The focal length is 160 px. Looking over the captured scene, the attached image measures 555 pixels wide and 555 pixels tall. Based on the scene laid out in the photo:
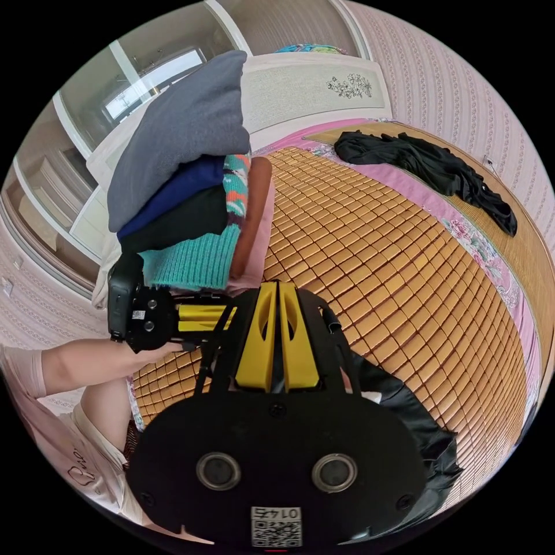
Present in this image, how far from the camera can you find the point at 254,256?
0.273m

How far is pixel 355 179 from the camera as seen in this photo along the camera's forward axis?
1.152 ft

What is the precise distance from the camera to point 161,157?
107 millimetres

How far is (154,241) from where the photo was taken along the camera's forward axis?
19.4 centimetres

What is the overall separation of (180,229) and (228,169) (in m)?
0.110

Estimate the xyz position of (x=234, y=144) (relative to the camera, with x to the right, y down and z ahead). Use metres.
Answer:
(-0.040, -0.134, 0.121)

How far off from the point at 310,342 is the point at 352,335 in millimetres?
165

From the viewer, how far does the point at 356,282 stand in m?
0.233

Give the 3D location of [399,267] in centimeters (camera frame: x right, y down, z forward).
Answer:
(20.4, -2.4, 22.1)

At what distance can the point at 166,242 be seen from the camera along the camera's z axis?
0.192 m

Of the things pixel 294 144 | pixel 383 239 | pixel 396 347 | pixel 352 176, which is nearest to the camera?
pixel 396 347

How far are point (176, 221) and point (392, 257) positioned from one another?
33.2 centimetres

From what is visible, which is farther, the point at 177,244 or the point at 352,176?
the point at 352,176

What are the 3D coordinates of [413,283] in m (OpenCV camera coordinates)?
(0.223, 0.002, 0.206)

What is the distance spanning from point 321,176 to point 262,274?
1.129 ft

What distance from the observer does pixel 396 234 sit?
0.813ft

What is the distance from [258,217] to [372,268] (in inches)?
8.26

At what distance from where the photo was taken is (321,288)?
247 millimetres

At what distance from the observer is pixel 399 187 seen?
30.2 centimetres

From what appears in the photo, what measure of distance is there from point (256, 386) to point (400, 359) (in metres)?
0.221

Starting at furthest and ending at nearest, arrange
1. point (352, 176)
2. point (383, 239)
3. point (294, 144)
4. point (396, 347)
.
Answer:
point (294, 144), point (352, 176), point (383, 239), point (396, 347)

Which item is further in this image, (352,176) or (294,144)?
(294,144)

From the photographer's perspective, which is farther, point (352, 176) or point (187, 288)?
point (352, 176)
